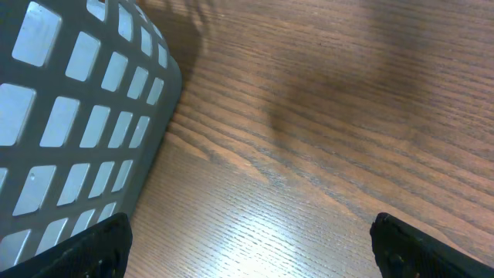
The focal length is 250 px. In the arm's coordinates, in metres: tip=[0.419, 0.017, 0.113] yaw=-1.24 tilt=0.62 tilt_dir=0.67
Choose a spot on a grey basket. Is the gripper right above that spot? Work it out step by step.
Grey basket: at (91, 78)
Where the gripper would land: (278, 197)
Error right in the image ≈ -0.080 m
Error up in the image ≈ 0.066 m
Image right, in the arm's axes = (cos(yaw), sin(yaw)) = (cos(-1.24), sin(-1.24)) = (0.325, -0.946)
Image up, in the arm's axes = (-sin(yaw), cos(yaw)) = (0.946, 0.325)
Move = error right * image right + error up * image up = -0.080 * (0.325, -0.946) + 0.066 * (0.946, 0.325) = (0.036, 0.097) m
Goal = tip + move = (0.419, 0.017) + (0.036, 0.097) = (0.455, 0.114) m
Length of the move = sqrt(0.036^2 + 0.097^2) = 0.103 m
Lined up (within 0.02 m)? 0.103 >= 0.02, so no
